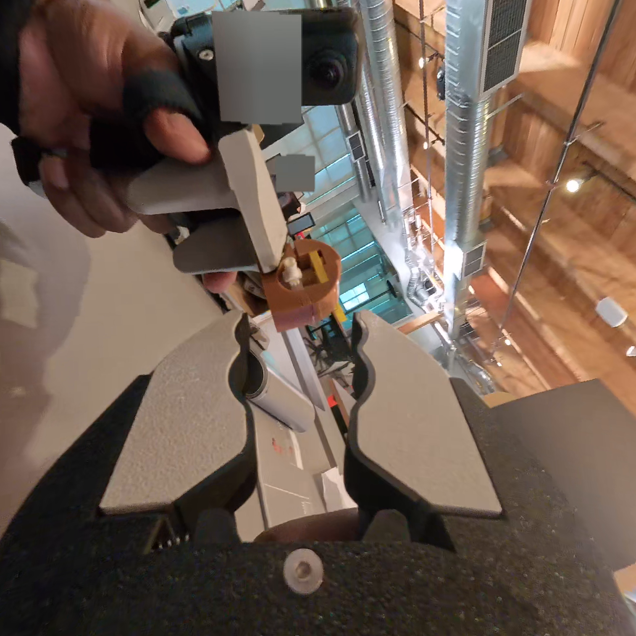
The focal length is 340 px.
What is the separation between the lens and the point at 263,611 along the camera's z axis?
4.3cm

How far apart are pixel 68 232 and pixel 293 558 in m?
0.276

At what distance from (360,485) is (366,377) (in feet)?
0.099

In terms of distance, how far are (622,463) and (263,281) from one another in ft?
2.657

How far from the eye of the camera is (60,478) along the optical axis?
0.061m

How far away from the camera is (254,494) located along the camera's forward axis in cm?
29.2

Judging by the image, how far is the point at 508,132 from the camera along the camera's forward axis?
400.9 cm

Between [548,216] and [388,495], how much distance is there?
452.4 cm

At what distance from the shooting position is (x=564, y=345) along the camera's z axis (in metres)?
4.283

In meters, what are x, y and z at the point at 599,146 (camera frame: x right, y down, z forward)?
(1.980, -1.198, 2.586)

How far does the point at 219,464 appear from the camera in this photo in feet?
0.216

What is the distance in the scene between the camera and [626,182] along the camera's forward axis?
9.756 feet

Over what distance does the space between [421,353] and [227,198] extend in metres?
0.097

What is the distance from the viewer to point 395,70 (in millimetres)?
4842

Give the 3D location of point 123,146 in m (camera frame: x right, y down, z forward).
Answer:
(-0.094, -0.081, 0.163)

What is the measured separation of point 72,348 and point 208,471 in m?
0.174

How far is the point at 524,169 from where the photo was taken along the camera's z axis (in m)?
4.066

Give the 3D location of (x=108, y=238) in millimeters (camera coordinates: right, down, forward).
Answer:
(-179, -66, 282)
